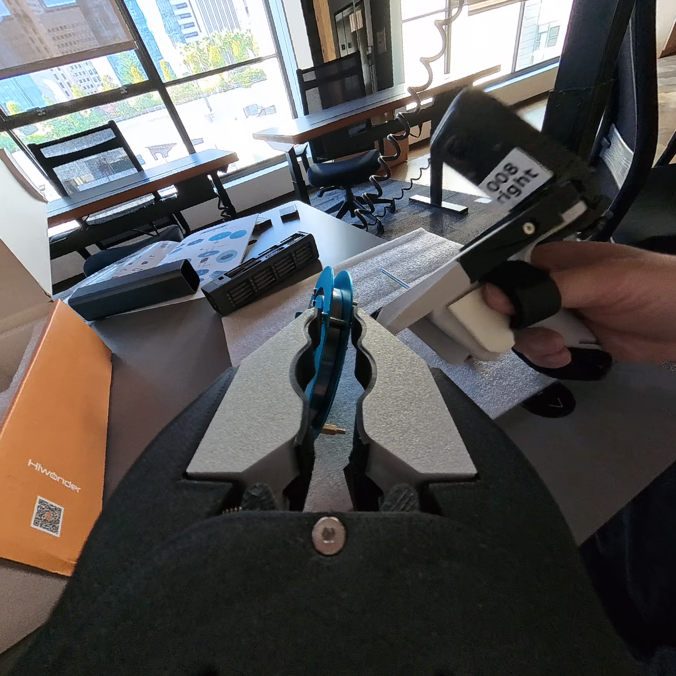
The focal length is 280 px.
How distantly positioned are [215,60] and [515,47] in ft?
12.844

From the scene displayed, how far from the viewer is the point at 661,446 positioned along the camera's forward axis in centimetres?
16.0

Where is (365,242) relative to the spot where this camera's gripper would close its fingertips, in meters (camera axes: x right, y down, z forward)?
(0.044, -0.136, 0.291)

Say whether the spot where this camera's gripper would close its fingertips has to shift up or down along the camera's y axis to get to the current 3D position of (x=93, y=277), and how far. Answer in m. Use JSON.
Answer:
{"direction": "up", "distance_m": 0.114}

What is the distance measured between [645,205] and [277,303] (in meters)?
1.069

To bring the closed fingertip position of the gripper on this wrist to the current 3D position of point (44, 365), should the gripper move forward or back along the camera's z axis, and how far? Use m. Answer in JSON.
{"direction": "forward", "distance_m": 0.078}

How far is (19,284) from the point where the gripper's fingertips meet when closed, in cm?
37.7

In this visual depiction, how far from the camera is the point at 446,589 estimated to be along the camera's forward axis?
0.044 meters

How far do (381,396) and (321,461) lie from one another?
0.440ft

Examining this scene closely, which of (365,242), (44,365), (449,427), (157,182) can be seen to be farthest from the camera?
(157,182)

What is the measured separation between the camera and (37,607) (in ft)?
0.517

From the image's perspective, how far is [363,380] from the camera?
4.28 inches

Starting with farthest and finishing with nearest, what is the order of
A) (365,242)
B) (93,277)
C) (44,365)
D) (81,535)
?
(93,277)
(365,242)
(44,365)
(81,535)

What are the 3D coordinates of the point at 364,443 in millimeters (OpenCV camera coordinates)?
(7, 26, 71)

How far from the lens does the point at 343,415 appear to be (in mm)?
219

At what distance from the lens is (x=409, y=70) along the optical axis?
3.377 m

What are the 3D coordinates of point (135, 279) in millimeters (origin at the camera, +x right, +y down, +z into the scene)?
(-302, -87, 423)

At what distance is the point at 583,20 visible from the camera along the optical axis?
1.336ft

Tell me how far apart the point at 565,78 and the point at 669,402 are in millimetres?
556

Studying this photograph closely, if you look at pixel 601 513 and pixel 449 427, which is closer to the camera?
pixel 449 427

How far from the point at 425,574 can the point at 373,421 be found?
34 mm

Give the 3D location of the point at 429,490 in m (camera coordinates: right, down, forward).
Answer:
(0.020, 0.033, 0.061)

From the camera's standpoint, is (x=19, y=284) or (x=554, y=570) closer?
(x=554, y=570)

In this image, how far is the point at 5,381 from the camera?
11.79 inches

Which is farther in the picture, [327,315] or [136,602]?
[327,315]

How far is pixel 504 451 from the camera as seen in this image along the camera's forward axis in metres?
0.068

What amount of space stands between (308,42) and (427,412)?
361.7 cm
